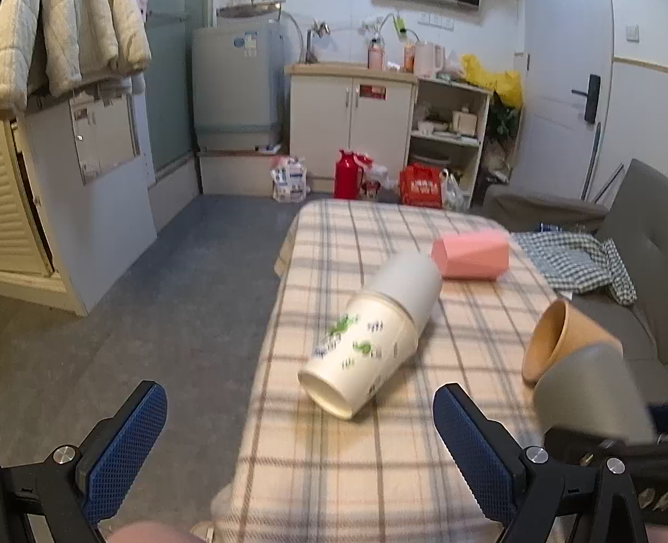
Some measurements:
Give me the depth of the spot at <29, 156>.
62.3 cm.
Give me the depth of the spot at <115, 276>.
116.4 cm.
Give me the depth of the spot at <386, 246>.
48.6 cm.
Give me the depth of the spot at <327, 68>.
161.8 cm.
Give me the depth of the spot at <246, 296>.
117.6 cm.
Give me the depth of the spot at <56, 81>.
48.3 cm.
